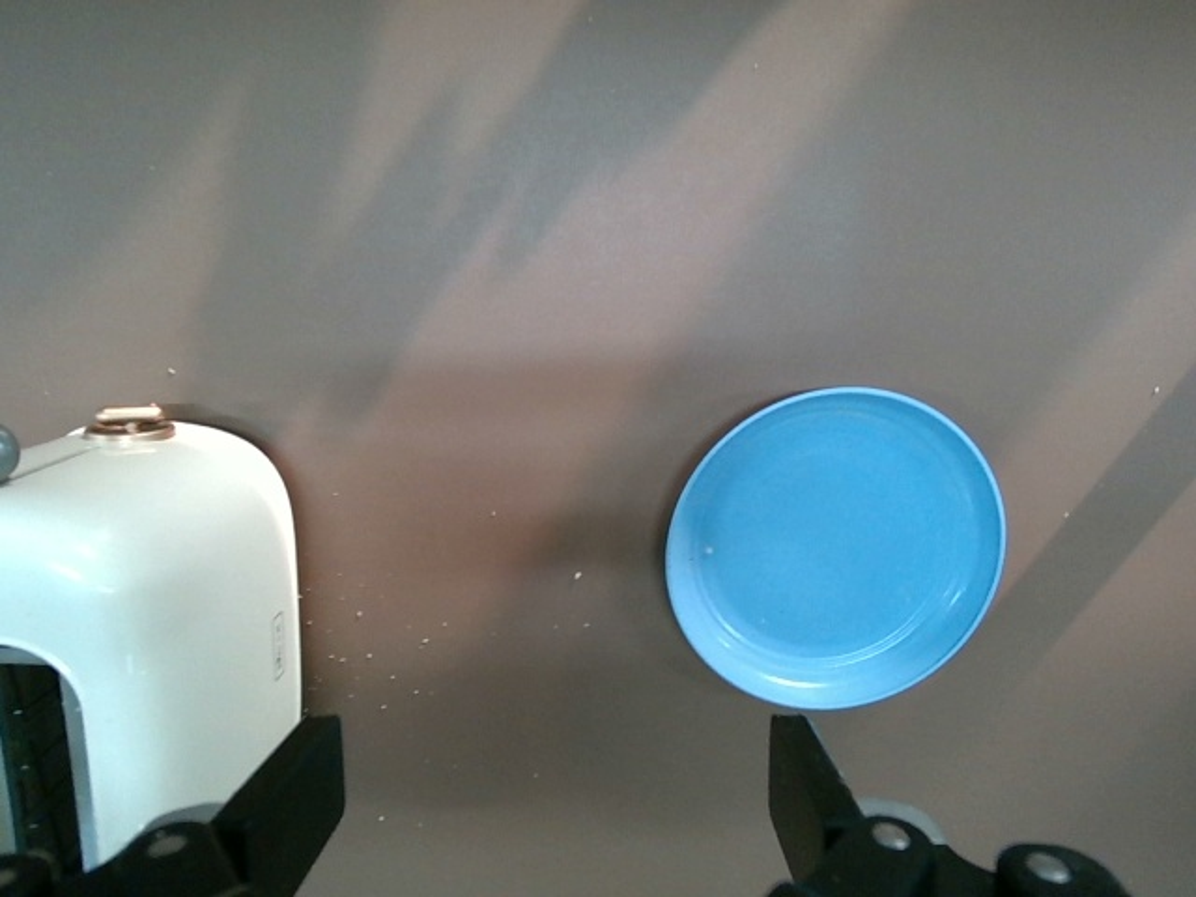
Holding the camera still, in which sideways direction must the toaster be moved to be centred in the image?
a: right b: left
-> a
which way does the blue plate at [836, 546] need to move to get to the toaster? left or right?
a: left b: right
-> a
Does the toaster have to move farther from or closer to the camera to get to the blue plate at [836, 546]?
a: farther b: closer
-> a
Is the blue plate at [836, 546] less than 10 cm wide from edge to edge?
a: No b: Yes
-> a
